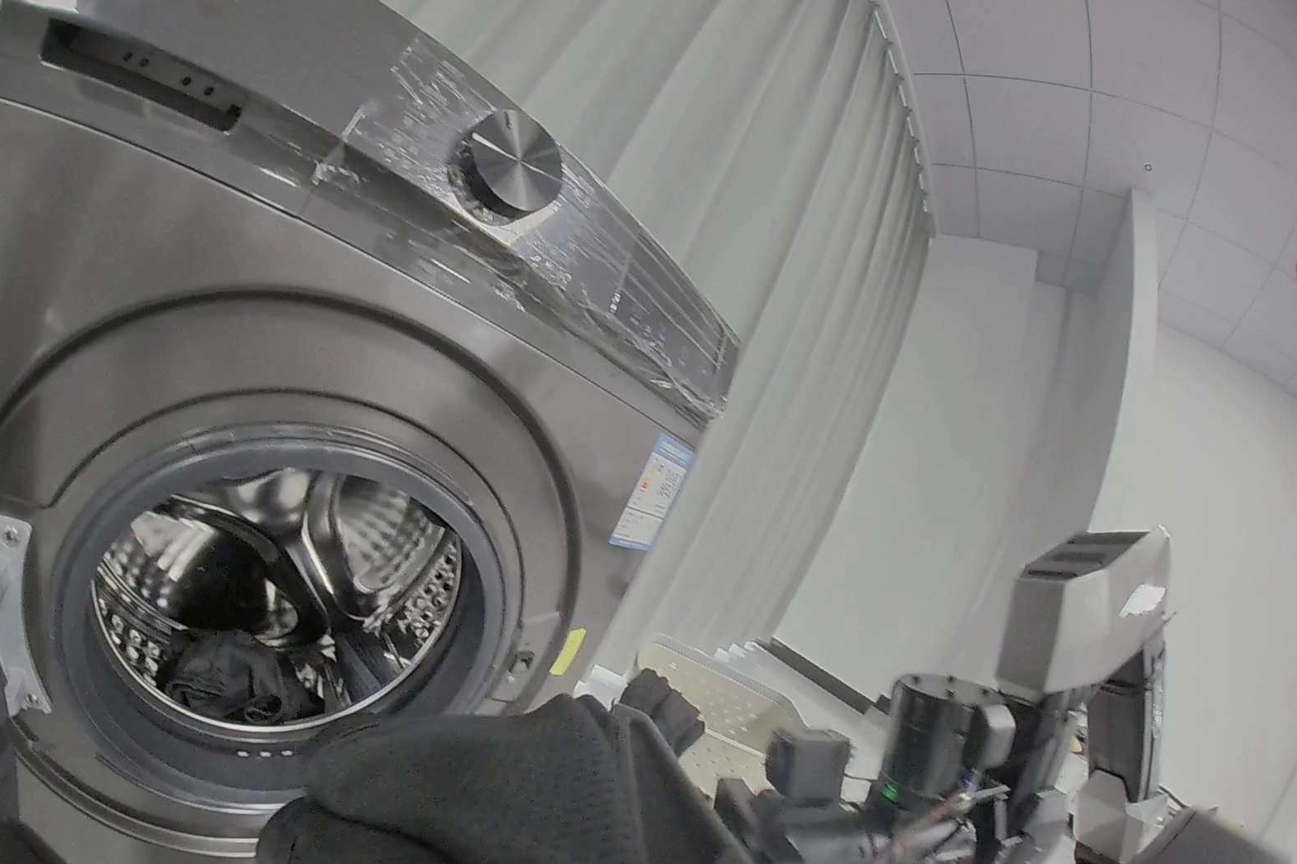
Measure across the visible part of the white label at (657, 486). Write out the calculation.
Real size ≈ 11.3 cm
Endpoints: (626, 548), (680, 443)
Size in the image = sqrt((680 - 626)^2 + (548 - 443)^2) = 118 px
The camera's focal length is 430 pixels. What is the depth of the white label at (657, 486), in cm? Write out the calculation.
Depth = focal length * real size / size in the image = 430 * 11.3 / 118 = 41.2 cm
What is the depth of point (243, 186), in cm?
13.1
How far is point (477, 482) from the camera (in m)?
0.289
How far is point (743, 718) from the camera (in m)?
0.910
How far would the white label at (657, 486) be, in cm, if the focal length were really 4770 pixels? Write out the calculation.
Depth = focal length * real size / size in the image = 4770 * 11.3 / 118 = 456.8 cm
